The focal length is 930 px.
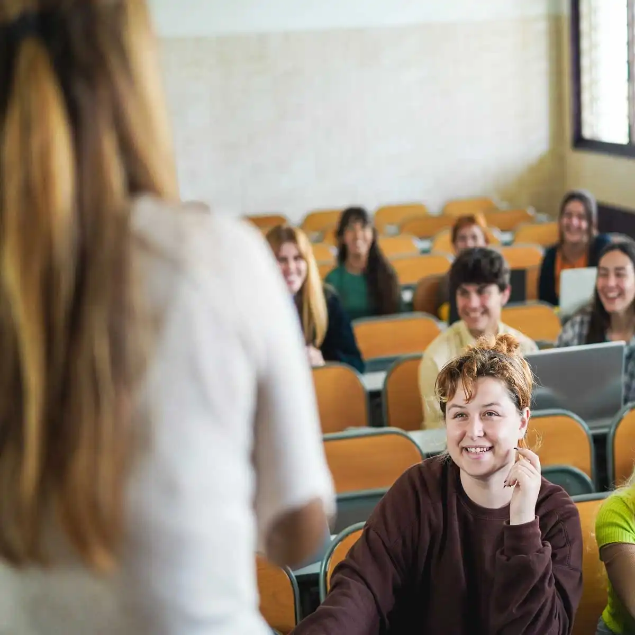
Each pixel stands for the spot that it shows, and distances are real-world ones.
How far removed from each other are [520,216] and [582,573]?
241 inches

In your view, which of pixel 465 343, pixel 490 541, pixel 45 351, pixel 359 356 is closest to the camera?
pixel 45 351

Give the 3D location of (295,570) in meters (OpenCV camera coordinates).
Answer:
(-0.05, 0.63, 2.32)

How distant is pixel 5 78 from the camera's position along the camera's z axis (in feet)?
2.61

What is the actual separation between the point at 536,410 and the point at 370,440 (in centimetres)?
56

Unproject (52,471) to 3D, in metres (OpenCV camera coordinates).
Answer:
(-0.23, 0.13, 0.79)

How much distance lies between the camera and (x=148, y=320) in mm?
789

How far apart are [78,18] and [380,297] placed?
14.5 ft

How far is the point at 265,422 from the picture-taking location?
0.86m

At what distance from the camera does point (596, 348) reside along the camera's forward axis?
320 cm

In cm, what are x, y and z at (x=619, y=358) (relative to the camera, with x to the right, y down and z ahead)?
(106, 14, 327)

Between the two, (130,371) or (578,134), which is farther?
(578,134)

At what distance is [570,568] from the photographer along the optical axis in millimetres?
1914

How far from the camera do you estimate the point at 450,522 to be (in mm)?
1968

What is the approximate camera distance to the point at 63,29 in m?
0.80

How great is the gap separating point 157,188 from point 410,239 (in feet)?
19.7

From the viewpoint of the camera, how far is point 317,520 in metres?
0.89

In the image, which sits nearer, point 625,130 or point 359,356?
point 359,356

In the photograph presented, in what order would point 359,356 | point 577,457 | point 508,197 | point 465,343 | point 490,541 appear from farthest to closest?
point 508,197 → point 359,356 → point 465,343 → point 577,457 → point 490,541

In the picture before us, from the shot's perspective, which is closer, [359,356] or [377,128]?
[359,356]

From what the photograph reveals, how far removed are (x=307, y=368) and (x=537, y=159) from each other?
8543mm

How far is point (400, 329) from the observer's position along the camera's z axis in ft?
14.9

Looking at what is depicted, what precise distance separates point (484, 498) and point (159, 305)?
4.44ft
